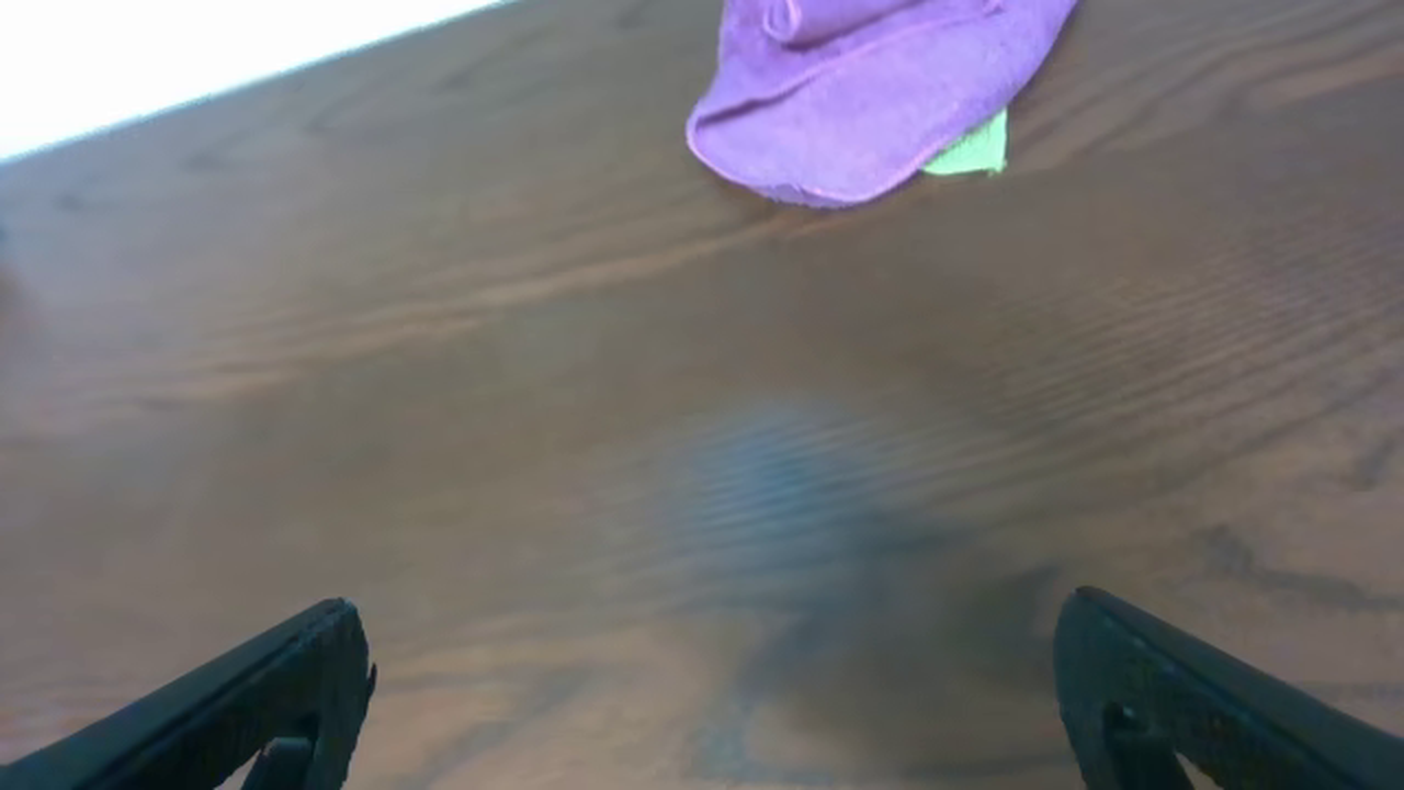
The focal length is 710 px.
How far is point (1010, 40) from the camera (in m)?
0.353
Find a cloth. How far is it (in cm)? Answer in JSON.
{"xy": [856, 84], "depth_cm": 36.1}
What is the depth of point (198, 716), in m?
0.065
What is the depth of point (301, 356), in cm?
36.8
